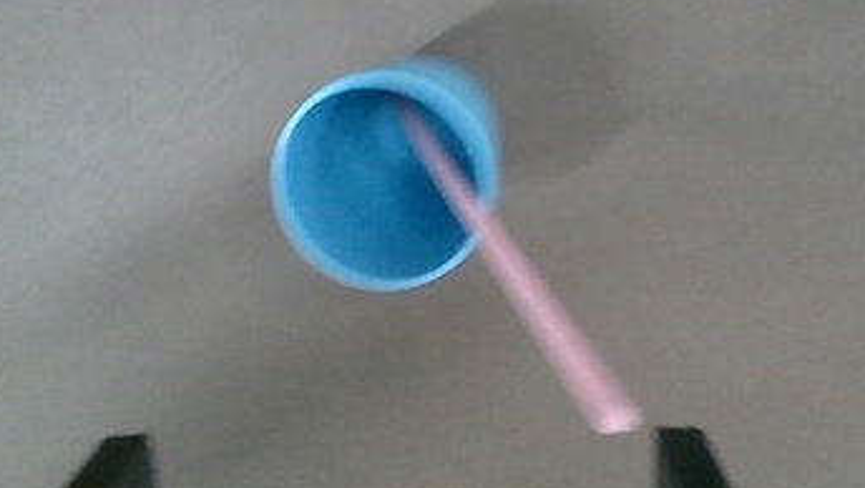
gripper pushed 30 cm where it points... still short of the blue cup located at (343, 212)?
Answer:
No.
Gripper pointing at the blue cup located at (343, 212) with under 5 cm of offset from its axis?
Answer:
Yes.
